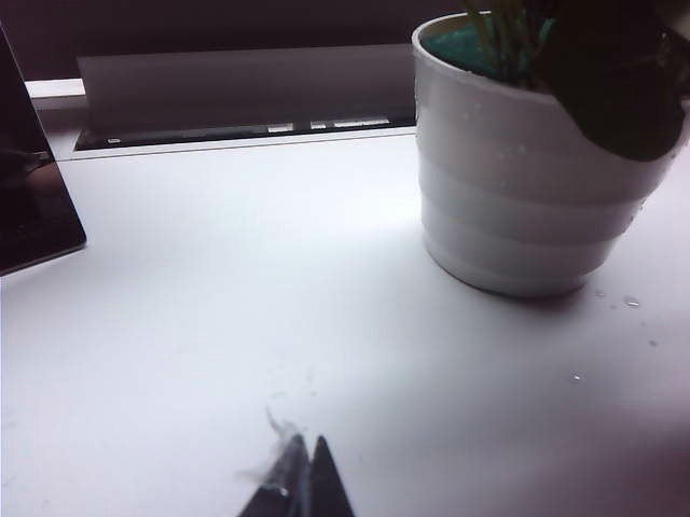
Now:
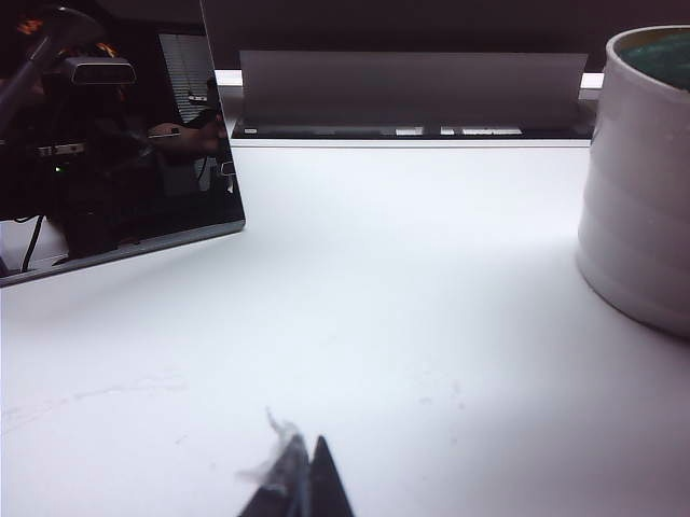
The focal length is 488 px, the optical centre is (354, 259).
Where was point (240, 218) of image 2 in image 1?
[79, 235]
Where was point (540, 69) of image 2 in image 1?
[390, 61]
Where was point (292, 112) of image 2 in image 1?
[145, 118]
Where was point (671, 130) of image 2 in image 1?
[468, 110]
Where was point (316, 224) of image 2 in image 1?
[168, 233]
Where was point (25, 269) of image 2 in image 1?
out of view
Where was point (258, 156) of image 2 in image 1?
[104, 168]
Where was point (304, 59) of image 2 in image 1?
[149, 63]
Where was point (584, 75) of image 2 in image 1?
hidden
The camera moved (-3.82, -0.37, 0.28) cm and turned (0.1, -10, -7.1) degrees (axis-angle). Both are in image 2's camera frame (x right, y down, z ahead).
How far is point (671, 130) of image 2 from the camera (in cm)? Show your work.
In image 1: (468, 110)
Lens distortion: small
Without the rotation = (468, 110) rotated by (-0.1, 10, 7.1) degrees = (582, 123)
Shift in x = 582 − 671 = -89 px
Pixels from centre = 582 − 354 = 228 px
Depth = (focal length × move right − pixels from centre × move ahead) / shift = (488 × (-3.82) − 228 × 0.28) / (-89) = (-1864.16 − 63.84) / (-89) = -1928 / (-89) = 21.7 cm
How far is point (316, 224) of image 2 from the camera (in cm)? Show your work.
In image 1: (168, 233)
Lens distortion: small
Without the rotation = (168, 233) rotated by (-0.1, 10, 7.1) degrees = (264, 218)
Shift in x = 264 − 316 = -52 px
Pixels from centre = 264 − 354 = -90 px
Depth = (focal length × move right − pixels from centre × move ahead) / shift = (488 × (-3.82) − (-90) × 0.28) / (-52) = (-1864.16 − (-25.2)) / (-52) = -1838.96 / (-52) = 35.4 cm
